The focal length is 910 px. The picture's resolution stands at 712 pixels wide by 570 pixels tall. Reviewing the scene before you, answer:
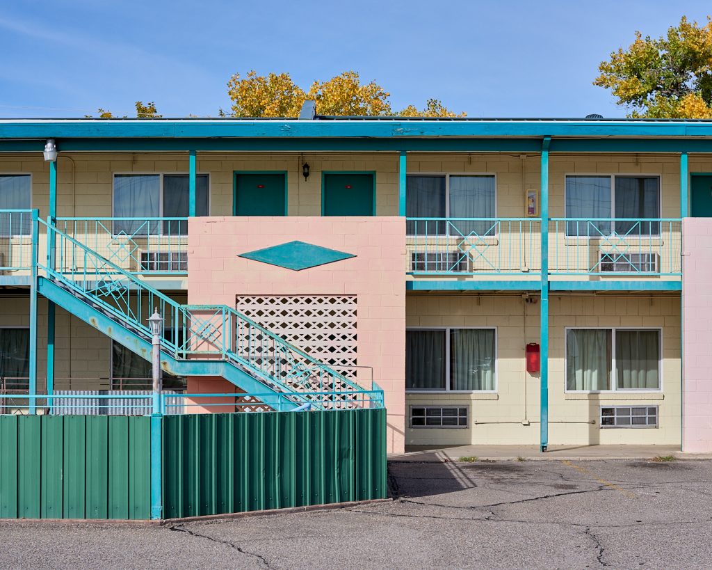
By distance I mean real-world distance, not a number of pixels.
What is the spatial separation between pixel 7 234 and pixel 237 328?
560 centimetres

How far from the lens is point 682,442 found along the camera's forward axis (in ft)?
50.6

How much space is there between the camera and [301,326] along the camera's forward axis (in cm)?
1495

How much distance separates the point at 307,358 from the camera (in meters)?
13.3

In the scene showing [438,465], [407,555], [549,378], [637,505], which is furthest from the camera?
[549,378]

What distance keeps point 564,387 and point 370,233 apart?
4938mm

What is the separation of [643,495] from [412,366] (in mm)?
5951

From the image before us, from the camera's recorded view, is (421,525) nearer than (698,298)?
Yes

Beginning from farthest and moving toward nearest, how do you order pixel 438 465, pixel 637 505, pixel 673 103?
pixel 673 103 → pixel 438 465 → pixel 637 505

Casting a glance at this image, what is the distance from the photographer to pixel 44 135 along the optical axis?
597 inches

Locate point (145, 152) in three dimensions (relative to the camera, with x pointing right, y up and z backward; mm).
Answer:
(-3967, 2492, -17125)

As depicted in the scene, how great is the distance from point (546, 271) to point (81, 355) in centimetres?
865

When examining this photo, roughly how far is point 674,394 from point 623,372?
3.34ft

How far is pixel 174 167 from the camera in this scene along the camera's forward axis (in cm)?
1720

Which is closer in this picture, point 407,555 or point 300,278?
point 407,555

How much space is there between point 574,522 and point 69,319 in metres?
10.6

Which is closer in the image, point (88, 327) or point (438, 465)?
point (438, 465)

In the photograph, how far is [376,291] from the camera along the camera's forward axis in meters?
15.0

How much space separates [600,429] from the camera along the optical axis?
16.8 m

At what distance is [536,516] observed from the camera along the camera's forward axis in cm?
1036

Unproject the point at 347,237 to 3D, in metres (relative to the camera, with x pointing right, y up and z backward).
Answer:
(-0.14, 0.78, -15.06)

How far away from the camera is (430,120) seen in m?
17.3

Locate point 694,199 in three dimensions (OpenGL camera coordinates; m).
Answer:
(6.43, 1.62, -17.25)
